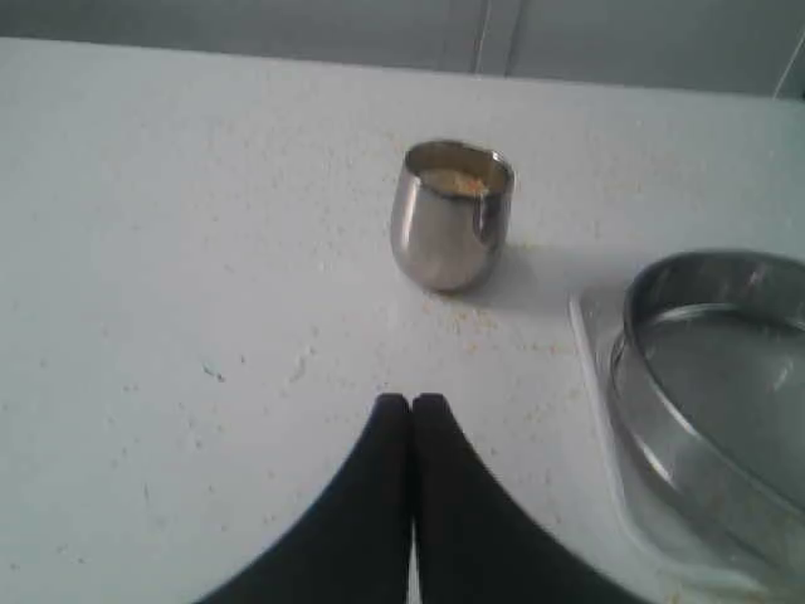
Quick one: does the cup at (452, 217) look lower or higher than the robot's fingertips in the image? Higher
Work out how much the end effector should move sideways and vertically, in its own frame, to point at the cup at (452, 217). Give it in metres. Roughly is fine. Right 0.03 metres and down 0.02 metres
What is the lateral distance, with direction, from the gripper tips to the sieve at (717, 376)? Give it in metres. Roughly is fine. Right 0.17 metres
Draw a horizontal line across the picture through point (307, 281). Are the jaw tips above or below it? Below
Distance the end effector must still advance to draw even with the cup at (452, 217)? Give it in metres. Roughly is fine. 0.24 metres
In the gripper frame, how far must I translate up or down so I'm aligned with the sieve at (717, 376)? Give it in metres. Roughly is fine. Down 0.10 metres
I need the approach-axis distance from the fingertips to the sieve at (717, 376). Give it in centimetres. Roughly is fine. 20 centimetres
